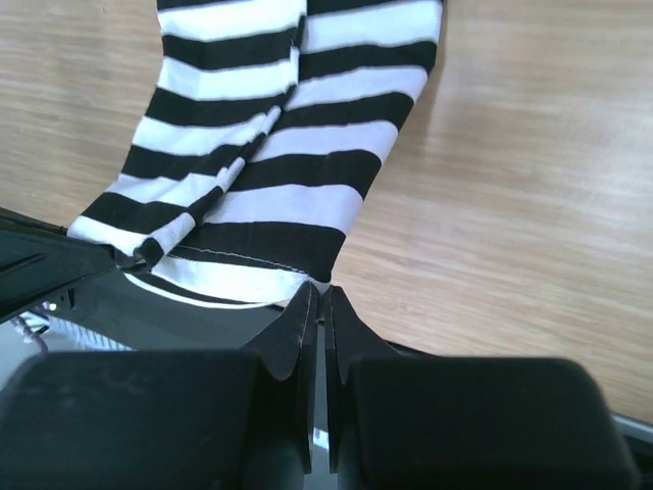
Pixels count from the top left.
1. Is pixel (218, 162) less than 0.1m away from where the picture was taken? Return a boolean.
False
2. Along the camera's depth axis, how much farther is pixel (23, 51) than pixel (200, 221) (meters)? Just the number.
0.115
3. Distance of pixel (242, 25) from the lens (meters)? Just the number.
0.232
